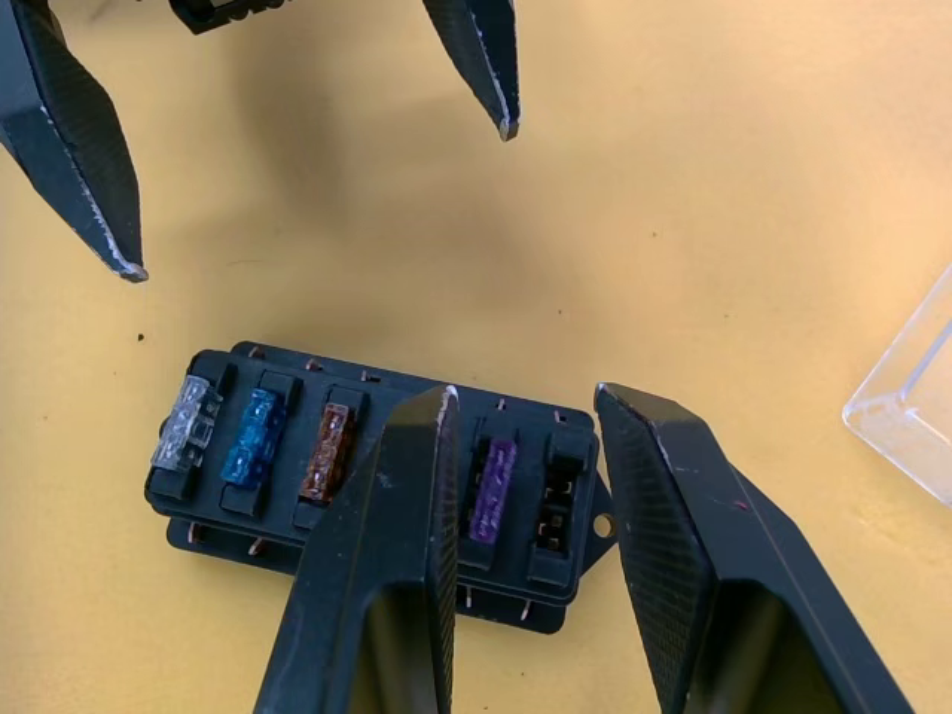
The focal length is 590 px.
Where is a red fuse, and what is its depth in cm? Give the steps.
Pixel: (325, 467)
Opposite edges: (316, 500), (345, 406)
Size in the image = √((345 - 316)² + (500 - 406)²) = 98 px
True size ≈ 2.0 cm
Distance from the camera = focal length · true size / size in the image = 590 · 2.0 / 98 = 12.0 cm
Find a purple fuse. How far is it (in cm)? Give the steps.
Pixel: (497, 475)
Opposite edges: (481, 542), (504, 441)
Size in the image = √((504 - 481)² + (542 - 441)²) = 104 px
True size ≈ 2.1 cm
Distance from the camera = focal length · true size / size in the image = 590 · 2.1 / 104 = 11.9 cm
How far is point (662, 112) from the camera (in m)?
0.18
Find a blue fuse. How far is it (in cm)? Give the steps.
Pixel: (249, 457)
Opposite edges: (239, 485), (274, 393)
Size in the image = √((274 - 239)² + (485 - 393)²) = 98 px
True size ≈ 2.0 cm
Distance from the camera = focal length · true size / size in the image = 590 · 2.0 / 98 = 12.0 cm
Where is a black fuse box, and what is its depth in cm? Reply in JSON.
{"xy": [516, 580], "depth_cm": 11.9}
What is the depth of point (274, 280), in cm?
16.2
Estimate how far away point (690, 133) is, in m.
0.18
